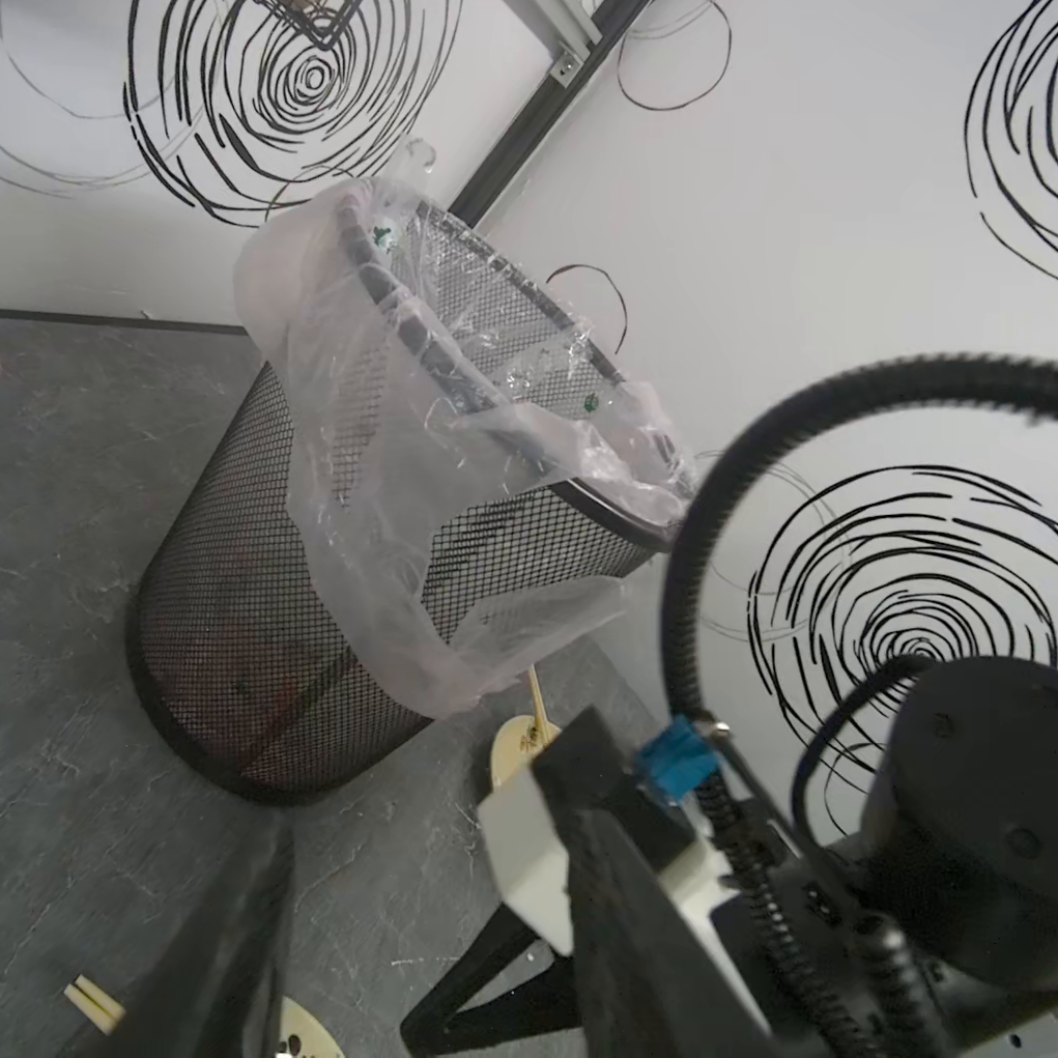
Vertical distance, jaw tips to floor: 27.9 cm
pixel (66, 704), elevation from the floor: 0.0 cm
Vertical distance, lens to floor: 35.3 cm
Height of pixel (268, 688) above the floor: 8.2 cm
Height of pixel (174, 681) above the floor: 3.3 cm
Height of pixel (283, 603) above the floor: 12.7 cm
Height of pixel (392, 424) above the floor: 24.4 cm
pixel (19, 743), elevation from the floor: 0.0 cm
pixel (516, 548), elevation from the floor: 23.1 cm
